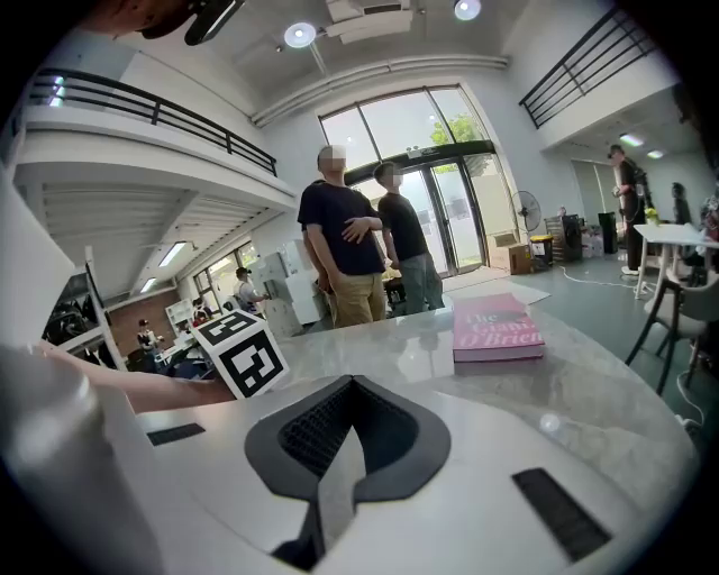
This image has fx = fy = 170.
Query: The spot at pixel (x=488, y=288) or the spot at pixel (x=293, y=274): which one is nearer the camera? Reply in plain English.
Result: The spot at pixel (x=488, y=288) is in front.
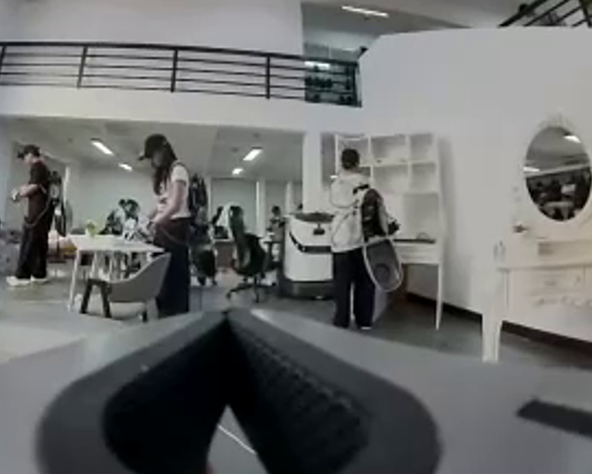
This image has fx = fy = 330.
Query: The spot at pixel (x=44, y=80) or the spot at pixel (x=5, y=213): which one is nearer the camera? Reply in plain English.
Result: The spot at pixel (x=44, y=80) is in front.
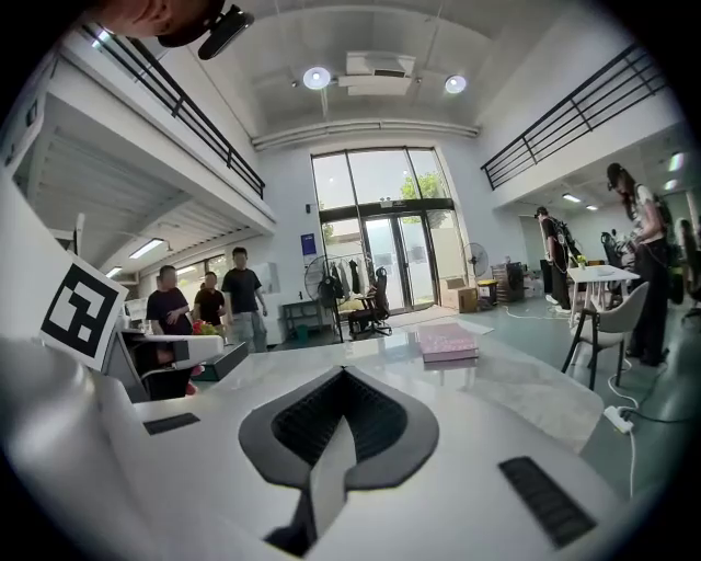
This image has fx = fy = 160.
Query: The spot at pixel (x=344, y=187) or the spot at pixel (x=225, y=281): which one is nearer the camera? Reply in plain English.
Result: The spot at pixel (x=225, y=281) is in front.
